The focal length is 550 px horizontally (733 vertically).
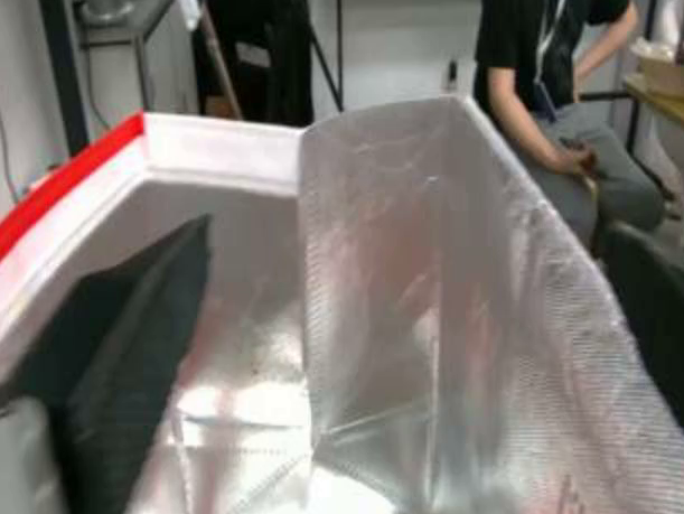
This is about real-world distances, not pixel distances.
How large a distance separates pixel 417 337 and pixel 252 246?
13.3 cm

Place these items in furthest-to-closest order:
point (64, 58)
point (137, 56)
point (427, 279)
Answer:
point (137, 56), point (64, 58), point (427, 279)

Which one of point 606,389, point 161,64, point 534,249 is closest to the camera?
point 606,389

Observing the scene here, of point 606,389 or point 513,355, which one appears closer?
point 606,389

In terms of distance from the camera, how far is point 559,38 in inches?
70.20

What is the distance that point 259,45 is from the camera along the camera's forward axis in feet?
8.13

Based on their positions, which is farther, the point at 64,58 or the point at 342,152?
the point at 64,58

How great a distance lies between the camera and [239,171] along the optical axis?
0.32 m

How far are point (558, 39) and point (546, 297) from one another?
5.737 feet

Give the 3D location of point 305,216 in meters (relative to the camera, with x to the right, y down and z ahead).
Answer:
(-0.022, -0.018, 0.324)

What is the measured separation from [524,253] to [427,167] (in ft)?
0.29

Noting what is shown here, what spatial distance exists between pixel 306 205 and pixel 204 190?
0.196 feet

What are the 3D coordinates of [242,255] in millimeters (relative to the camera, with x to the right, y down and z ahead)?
(-62, -1, 340)

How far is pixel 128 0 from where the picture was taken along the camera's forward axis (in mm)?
1776

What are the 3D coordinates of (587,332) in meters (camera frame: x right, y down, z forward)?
(0.105, 0.024, 0.230)

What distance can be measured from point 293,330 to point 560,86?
172.7cm

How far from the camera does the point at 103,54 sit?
1560 mm

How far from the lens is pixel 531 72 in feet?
5.75

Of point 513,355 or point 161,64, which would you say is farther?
point 161,64

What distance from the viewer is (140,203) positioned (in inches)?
12.34

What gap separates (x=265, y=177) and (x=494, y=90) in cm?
154.0

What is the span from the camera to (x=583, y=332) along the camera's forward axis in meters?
0.23

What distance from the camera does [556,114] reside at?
5.856 ft
